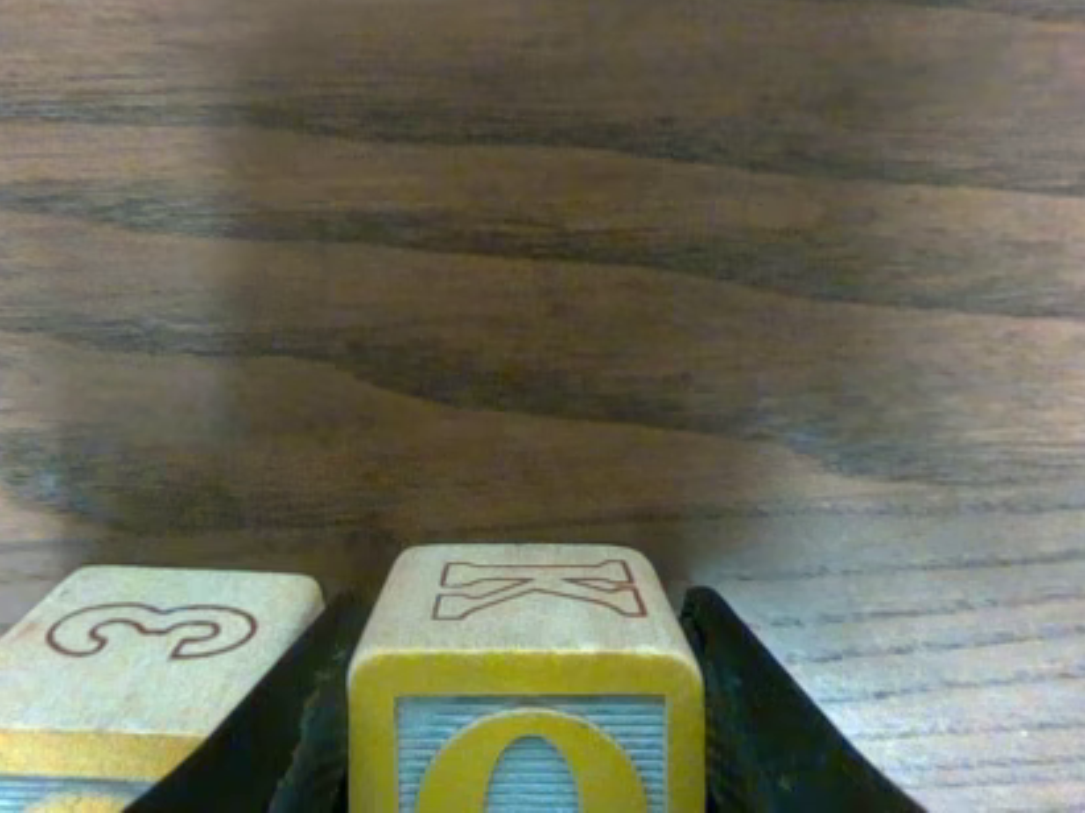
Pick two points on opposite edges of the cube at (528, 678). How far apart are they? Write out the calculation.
Physical span ≈ 2.9 cm
Endpoints: (349, 678), (700, 678)
Apparent span = 700 - 349 = 351 px
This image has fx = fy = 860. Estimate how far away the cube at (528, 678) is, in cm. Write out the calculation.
Distance from the camera = focal length * physical span / apparent span = 860 * 2.9 / 351 = 7.1 cm
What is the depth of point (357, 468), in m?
0.098
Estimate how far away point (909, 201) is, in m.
0.093
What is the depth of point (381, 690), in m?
0.070
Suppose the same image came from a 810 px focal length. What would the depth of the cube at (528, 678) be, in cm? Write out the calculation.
Distance from the camera = focal length * physical span / apparent span = 810 * 2.9 / 351 = 6.7 cm
